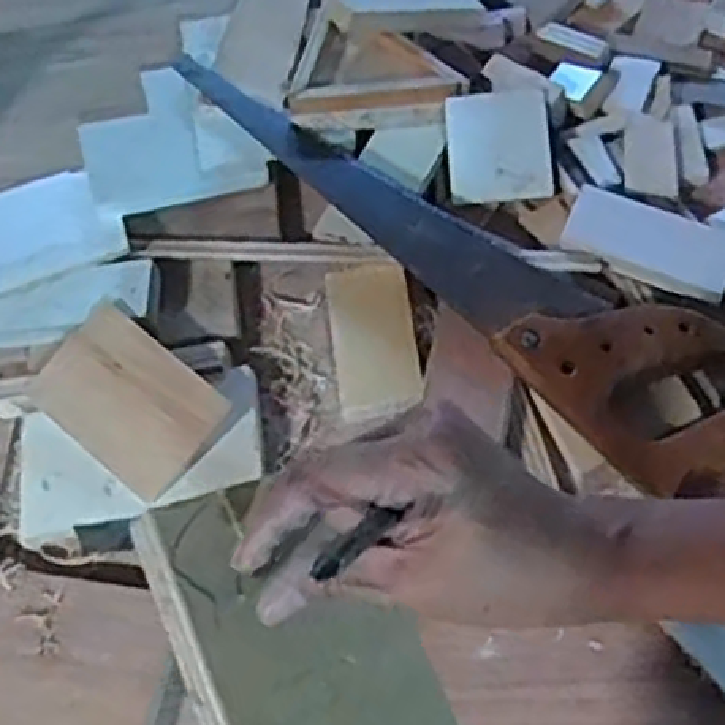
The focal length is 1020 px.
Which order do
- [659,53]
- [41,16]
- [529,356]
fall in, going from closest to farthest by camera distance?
[529,356], [659,53], [41,16]

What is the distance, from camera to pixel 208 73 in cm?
71.3

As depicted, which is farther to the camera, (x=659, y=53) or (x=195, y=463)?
(x=659, y=53)

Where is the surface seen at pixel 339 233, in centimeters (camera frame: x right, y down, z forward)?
(-1.5, -8.3, 65.2)

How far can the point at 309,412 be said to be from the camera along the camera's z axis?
0.620m

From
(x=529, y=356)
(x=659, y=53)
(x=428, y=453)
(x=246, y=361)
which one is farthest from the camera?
(x=659, y=53)

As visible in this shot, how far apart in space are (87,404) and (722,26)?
0.516 m

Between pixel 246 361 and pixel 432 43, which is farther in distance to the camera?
pixel 432 43

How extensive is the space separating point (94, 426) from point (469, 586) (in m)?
0.343

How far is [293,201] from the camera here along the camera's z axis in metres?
0.698

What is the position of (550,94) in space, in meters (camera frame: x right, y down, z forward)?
(0.126, -0.180, 0.669)

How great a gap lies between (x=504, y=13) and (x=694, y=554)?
51.9cm

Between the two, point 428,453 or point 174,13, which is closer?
point 428,453

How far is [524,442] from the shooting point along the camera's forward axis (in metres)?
0.588

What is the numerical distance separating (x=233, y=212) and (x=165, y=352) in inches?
4.96

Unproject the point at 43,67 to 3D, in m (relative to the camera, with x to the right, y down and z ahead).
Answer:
(-0.245, -0.228, 0.781)

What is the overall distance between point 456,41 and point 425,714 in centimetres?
51.3

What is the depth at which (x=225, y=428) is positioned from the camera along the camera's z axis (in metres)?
0.597

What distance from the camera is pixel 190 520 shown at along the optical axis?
1.146ft

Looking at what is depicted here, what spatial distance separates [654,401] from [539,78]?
0.784 feet

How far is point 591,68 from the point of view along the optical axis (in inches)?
26.83

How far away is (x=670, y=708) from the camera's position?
512 mm

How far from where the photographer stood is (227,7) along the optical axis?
774 mm
